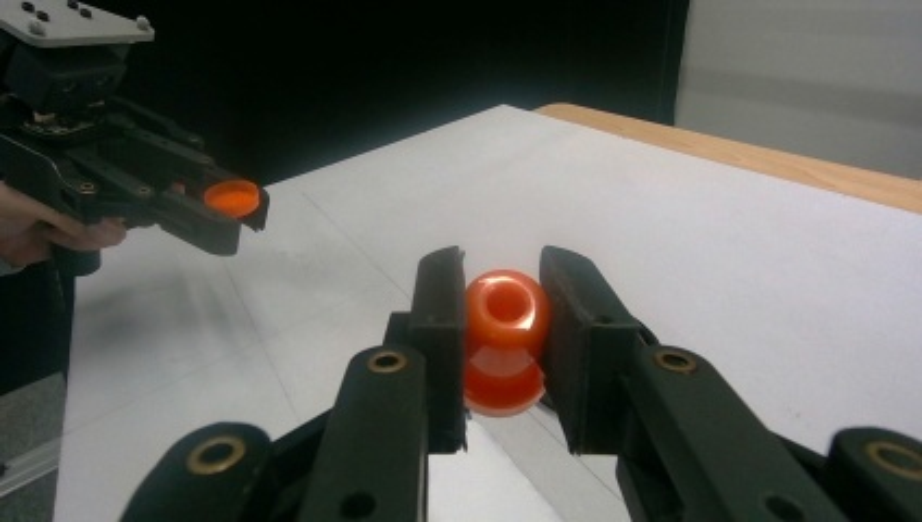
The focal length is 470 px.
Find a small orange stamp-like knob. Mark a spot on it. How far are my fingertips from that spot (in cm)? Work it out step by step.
Where the fingertips would meet: at (497, 296), depth ≈ 11.2 cm
Small orange stamp-like knob: at (507, 299), depth ≈ 9.6 cm
Ahead = object depth - fingertip depth = 9.6 - 11.2 = -1.6 cm
Right of the fingertips ≈ 0.1 cm
Down from the fingertips ≈ -0.1 cm
Straight-line distance = √(ahead² + right² + down²) = √((-1.6)² + 0.1² + (-0.1)²) = 1.6 cm
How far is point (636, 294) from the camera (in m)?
0.280
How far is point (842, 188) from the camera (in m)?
0.381
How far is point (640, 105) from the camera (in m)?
1.300
